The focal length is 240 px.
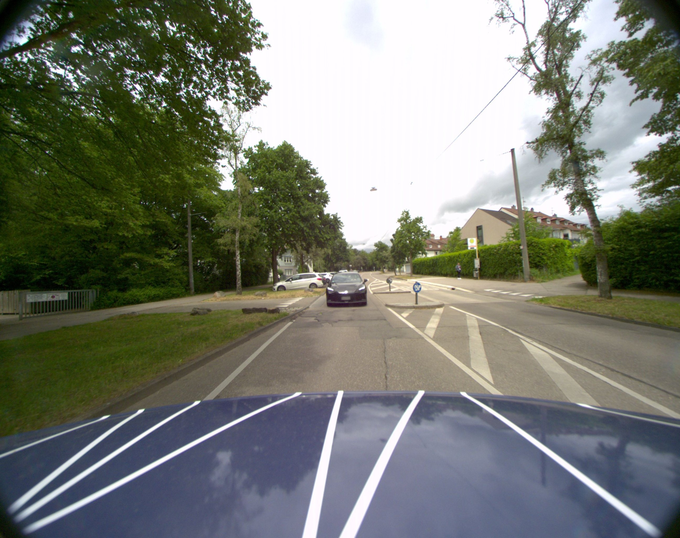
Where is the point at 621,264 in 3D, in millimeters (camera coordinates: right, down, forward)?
(11717, -290, 9989)

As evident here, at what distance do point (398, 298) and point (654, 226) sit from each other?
10.9 metres

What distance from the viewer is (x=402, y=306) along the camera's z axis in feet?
39.4

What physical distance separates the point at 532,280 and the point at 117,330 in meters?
21.5

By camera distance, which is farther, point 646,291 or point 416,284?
point 416,284

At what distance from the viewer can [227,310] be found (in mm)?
11366

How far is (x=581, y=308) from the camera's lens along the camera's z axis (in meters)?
8.45

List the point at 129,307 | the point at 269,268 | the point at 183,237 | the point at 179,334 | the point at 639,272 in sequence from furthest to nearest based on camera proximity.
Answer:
the point at 269,268 → the point at 183,237 → the point at 129,307 → the point at 639,272 → the point at 179,334

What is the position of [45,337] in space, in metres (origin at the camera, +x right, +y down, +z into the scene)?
(-9.14, 2.03, 7.37)

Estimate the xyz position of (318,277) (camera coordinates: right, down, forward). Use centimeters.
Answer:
(-210, 49, 2149)

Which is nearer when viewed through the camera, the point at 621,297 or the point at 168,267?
the point at 621,297

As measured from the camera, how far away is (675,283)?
28.5 ft

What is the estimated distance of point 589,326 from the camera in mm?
7163

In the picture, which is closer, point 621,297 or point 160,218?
point 621,297

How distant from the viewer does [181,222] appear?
79.4 feet

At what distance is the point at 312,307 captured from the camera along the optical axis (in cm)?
1116

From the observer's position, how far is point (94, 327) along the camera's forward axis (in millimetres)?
8512

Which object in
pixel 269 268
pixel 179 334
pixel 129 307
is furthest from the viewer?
pixel 269 268

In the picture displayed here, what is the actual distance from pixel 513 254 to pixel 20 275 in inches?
1489

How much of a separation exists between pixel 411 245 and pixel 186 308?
28783 millimetres

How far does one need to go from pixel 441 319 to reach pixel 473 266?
17820mm

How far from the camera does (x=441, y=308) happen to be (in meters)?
11.3

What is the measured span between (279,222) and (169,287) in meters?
9.67
